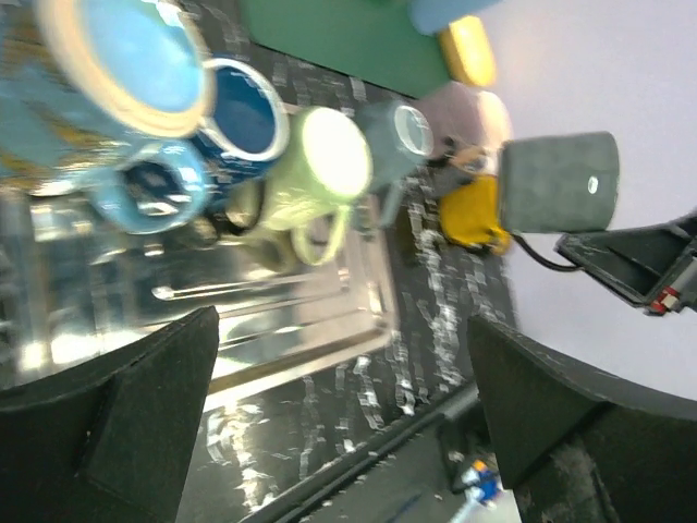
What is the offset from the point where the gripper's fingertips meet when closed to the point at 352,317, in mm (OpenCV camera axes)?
(4, 35, 297)

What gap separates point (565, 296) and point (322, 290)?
57.1 cm

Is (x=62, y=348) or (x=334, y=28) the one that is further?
(x=334, y=28)

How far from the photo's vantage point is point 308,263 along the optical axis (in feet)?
1.299

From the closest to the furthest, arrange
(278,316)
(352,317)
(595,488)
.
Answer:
(595,488) < (278,316) < (352,317)

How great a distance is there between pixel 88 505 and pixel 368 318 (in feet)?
1.302

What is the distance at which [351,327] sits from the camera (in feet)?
1.451

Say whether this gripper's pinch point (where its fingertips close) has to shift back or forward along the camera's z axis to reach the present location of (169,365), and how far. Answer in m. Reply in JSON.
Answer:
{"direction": "back", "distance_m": 0.043}

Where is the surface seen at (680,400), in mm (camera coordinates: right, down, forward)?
(58, 24, 74)

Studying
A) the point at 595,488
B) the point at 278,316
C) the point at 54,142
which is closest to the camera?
the point at 595,488

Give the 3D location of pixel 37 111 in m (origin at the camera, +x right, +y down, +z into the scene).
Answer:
(-0.139, -0.068, 0.186)

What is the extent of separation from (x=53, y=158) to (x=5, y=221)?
60 millimetres

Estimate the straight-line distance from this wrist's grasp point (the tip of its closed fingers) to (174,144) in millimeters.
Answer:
143

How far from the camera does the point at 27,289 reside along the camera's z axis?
240 mm

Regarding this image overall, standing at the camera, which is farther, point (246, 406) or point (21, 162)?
point (246, 406)

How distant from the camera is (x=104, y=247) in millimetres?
279

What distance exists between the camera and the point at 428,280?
0.576m

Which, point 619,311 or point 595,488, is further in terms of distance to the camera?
point 619,311

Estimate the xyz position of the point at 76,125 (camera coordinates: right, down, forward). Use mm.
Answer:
(-123, -63, 189)

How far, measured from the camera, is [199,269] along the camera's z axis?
32.8 cm

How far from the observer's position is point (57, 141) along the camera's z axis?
0.653 feet

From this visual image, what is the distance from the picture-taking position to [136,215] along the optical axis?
27.5cm

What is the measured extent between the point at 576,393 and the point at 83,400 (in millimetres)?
89

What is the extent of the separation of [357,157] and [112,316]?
218 millimetres

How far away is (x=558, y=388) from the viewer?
86mm

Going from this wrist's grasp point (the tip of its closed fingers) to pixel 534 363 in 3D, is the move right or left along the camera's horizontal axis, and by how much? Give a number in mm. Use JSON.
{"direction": "right", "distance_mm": 44}
